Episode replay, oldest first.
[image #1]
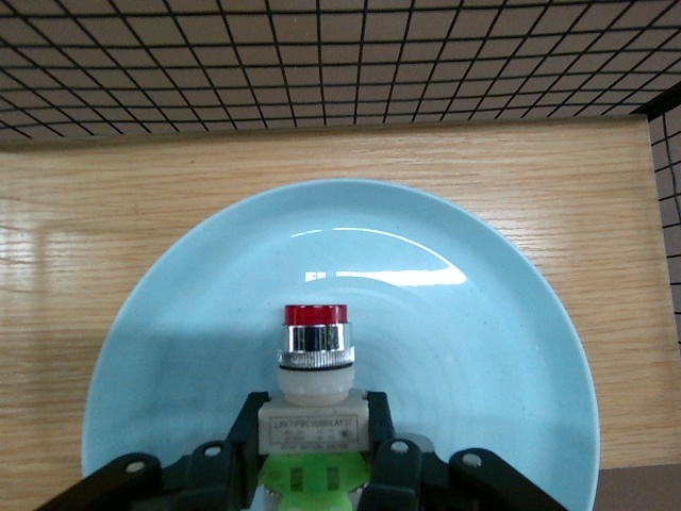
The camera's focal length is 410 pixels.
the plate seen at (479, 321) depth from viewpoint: 0.17 m.
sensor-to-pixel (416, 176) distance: 0.18 m.
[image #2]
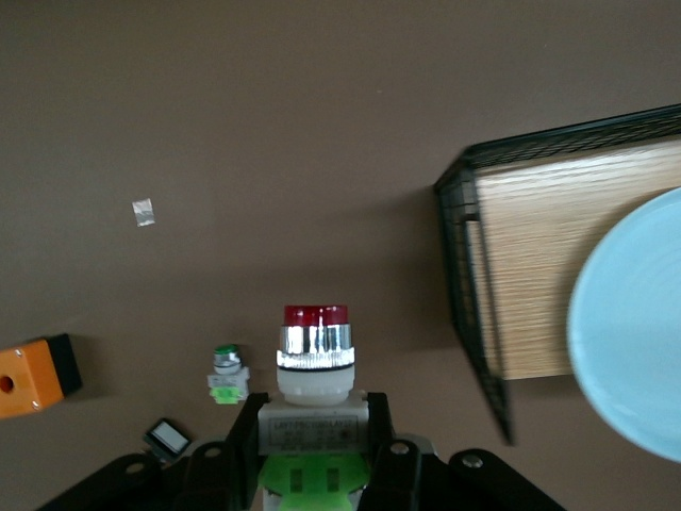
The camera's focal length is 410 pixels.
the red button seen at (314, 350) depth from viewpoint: 0.14 m.
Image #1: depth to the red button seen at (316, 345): 0.14 m.
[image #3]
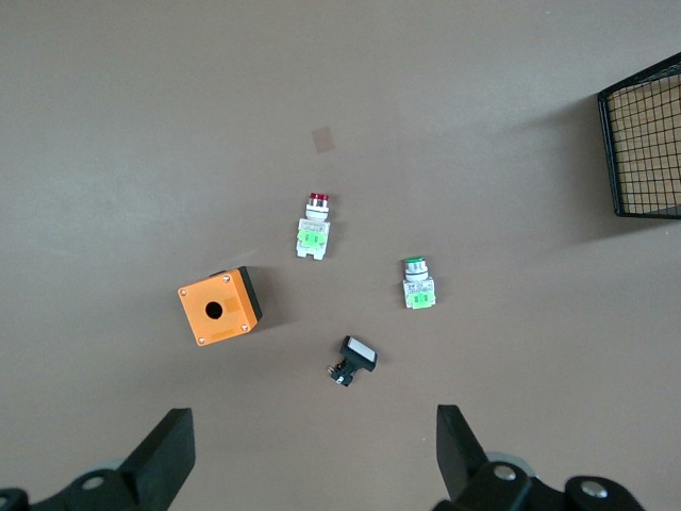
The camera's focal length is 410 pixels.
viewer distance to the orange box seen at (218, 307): 0.51 m.
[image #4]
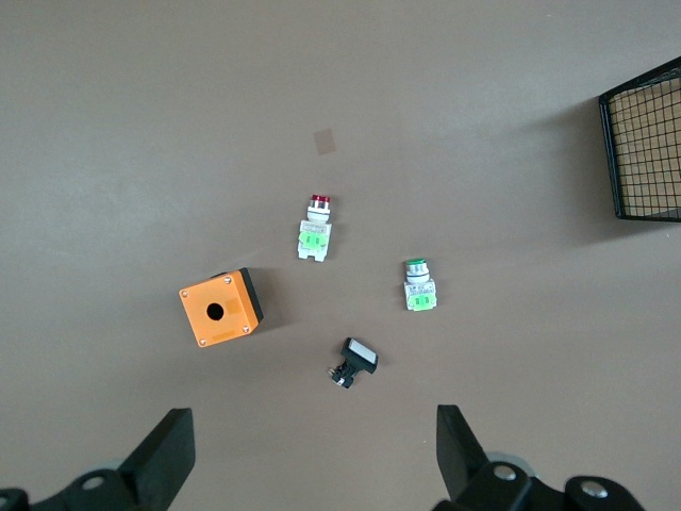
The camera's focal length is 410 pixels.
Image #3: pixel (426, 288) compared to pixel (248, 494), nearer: Pixel (426, 288).
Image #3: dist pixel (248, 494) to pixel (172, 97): 0.57 m.
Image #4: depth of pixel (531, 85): 0.51 m.
